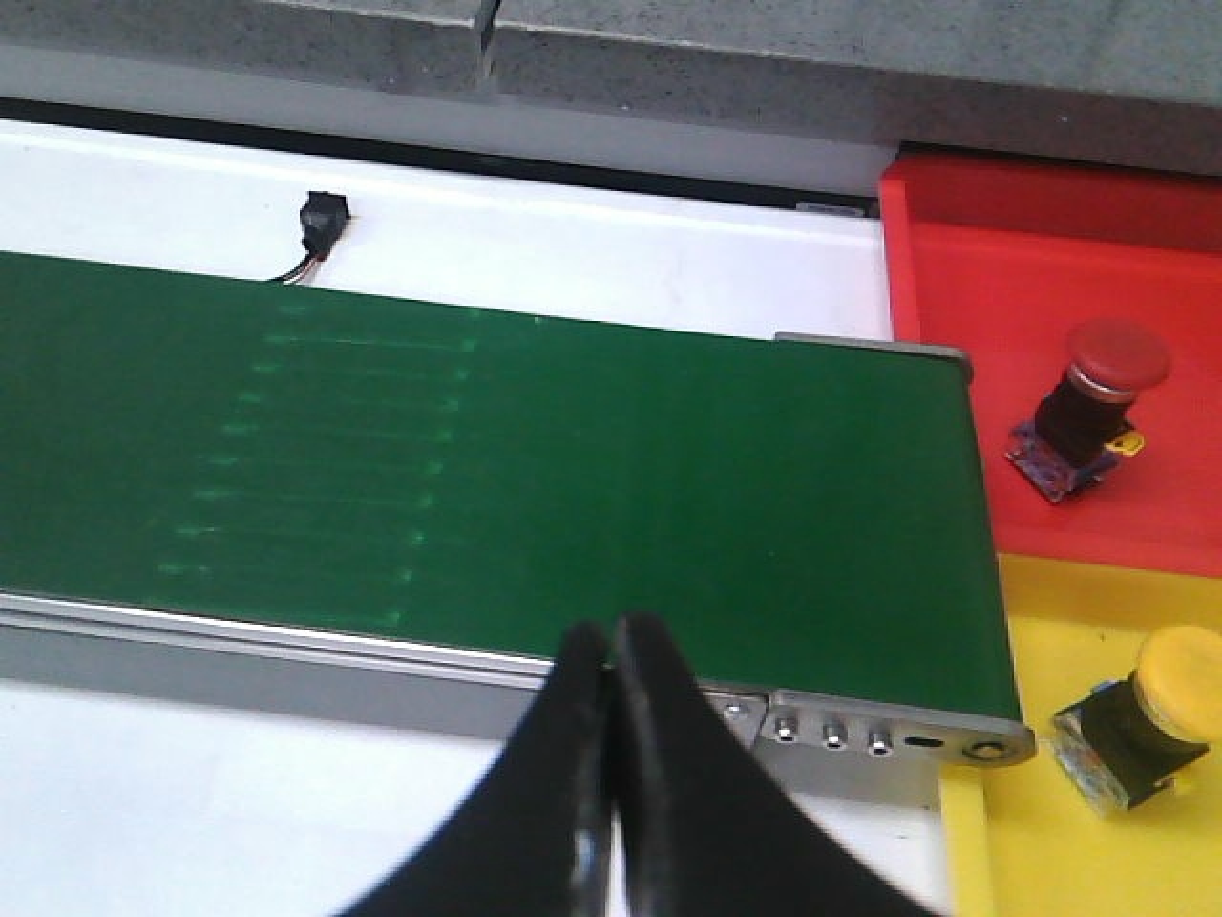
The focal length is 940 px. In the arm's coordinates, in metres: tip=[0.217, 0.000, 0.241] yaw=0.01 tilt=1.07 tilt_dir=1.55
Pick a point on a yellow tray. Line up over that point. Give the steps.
Yellow tray: pixel (1033, 854)
Where the gripper would land: below the picture
Gap right in the picture ≈ 0.150 m
Gap up in the picture ≈ 0.050 m
Picture right, in the arm's axes = (cos(yaw), sin(yaw)) = (cos(0.01), sin(0.01)) = (1.000, 0.010)
Picture up, in the arm's axes = (-sin(yaw), cos(yaw)) = (-0.010, 1.000)
Move = gap right × picture right + gap up × picture up = 0.150 × (1.000, 0.010) + 0.050 × (-0.010, 1.000) = (0.149, 0.052) m
New position = tip + move = (0.217, 0.000) + (0.149, 0.052) = (0.366, 0.052) m
Length of the move = √(0.149² + 0.052²) = 0.158 m
Already lined up (within 0.02 m)? 0.158 ≥ 0.02, so no
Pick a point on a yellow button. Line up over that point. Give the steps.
Yellow button: pixel (1180, 658)
Where the gripper would land: below the picture
Gap right in the picture ≈ 0.179 m
Gap up in the picture ≈ 0.084 m
Picture right, in the arm's axes = (cos(yaw), sin(yaw)) = (cos(0.01), sin(0.01)) = (1.000, 0.010)
Picture up, in the arm's axes = (-sin(yaw), cos(yaw)) = (-0.010, 1.000)
Move = gap right × picture right + gap up × picture up = 0.179 × (1.000, 0.010) + 0.084 × (-0.010, 1.000) = (0.178, 0.086) m
New position = tip + move = (0.217, 0.000) + (0.178, 0.086) = (0.395, 0.086) m
Length of the move = √(0.178² + 0.086²) = 0.198 m
Already lined up (within 0.02 m)? 0.198 ≥ 0.02, so no
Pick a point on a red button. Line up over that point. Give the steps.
Red button: pixel (1117, 354)
Where the gripper would land: below the picture
Gap right in the picture ≈ 0.201 m
Gap up in the picture ≈ 0.209 m
Picture right, in the arm's axes = (cos(yaw), sin(yaw)) = (cos(0.01), sin(0.01)) = (1.000, 0.010)
Picture up, in the arm's axes = (-sin(yaw), cos(yaw)) = (-0.010, 1.000)
Move = gap right × picture right + gap up × picture up = 0.201 × (1.000, 0.010) + 0.209 × (-0.010, 1.000) = (0.199, 0.211) m
New position = tip + move = (0.217, 0.000) + (0.199, 0.211) = (0.416, 0.211) m
Length of the move = √(0.199² + 0.211²) = 0.290 m
Already lined up (within 0.02 m)? 0.290 ≥ 0.02, so no
